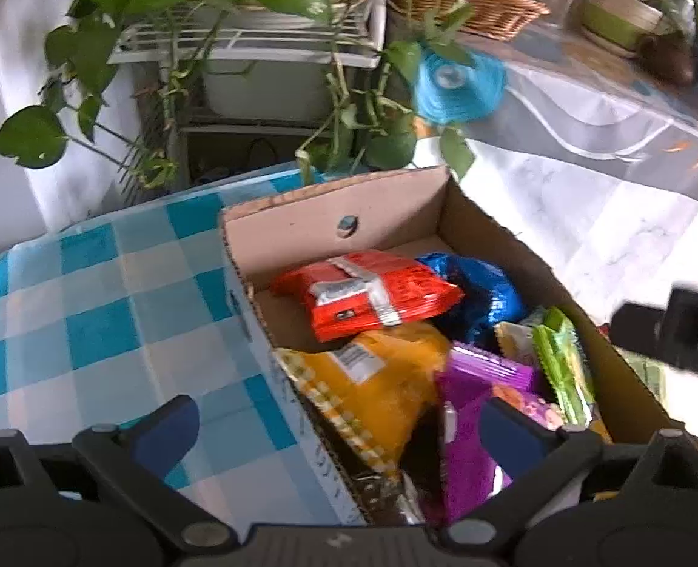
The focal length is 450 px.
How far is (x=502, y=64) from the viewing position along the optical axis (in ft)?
1.309

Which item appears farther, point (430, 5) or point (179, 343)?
point (430, 5)

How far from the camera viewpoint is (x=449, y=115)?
0.445 metres

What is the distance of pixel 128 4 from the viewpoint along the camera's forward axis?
20.0 cm

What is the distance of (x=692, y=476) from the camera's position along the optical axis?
0.216 feet

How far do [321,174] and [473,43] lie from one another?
23.5 centimetres

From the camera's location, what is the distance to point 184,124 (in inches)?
23.22

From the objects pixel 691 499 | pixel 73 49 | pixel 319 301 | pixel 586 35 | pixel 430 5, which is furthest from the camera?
pixel 586 35

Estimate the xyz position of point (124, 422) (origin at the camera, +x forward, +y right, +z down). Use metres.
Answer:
(0.252, -0.143, 0.088)

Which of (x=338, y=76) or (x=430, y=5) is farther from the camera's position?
(x=430, y=5)

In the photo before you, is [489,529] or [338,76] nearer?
[489,529]

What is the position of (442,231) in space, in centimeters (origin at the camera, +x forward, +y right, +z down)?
(38.5, 8.1, -4.5)

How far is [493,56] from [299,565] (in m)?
0.466

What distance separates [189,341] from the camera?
1.002ft

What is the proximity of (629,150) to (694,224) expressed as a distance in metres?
0.210

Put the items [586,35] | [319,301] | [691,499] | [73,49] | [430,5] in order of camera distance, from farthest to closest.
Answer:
1. [586,35]
2. [430,5]
3. [73,49]
4. [319,301]
5. [691,499]

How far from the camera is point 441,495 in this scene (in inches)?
7.74

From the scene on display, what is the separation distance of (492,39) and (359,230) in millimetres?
306

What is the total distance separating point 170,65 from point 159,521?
328mm

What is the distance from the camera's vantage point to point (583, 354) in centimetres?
27.6

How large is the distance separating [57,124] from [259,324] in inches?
7.58

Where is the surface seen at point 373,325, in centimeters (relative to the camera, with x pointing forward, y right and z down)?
(25.2, 1.4, 2.4)

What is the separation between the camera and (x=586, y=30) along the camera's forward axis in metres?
0.592
